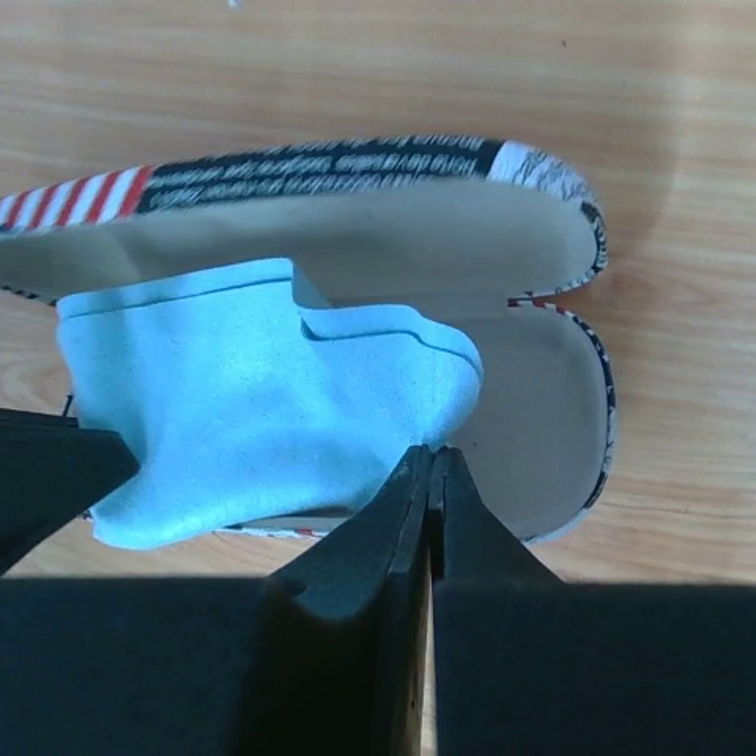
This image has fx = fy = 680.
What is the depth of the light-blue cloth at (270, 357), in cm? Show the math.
Physical size: about 6.0 cm
Opposite edges: (253, 262), (299, 512)
Apparent size = sqrt((299 - 253)^2 + (512 - 262)^2) = 254 px
Depth = focal length * physical size / apparent size = 680 * 6.0 / 254 = 16.1 cm
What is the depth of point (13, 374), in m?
0.24
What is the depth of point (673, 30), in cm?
15.2
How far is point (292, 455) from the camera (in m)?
0.16
